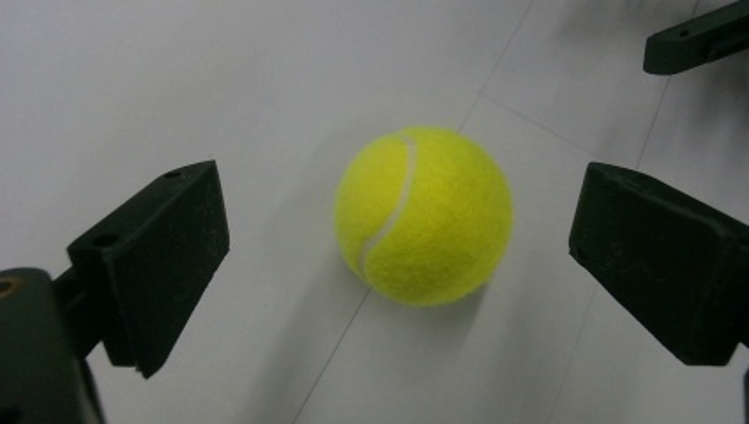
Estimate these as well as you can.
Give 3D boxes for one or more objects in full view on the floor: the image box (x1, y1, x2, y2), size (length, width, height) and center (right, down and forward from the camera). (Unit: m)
- yellow tennis ball: [336, 127, 512, 306]; [0.058, 0.054, 0.064]; [0.014, 0.007, 0.147] m

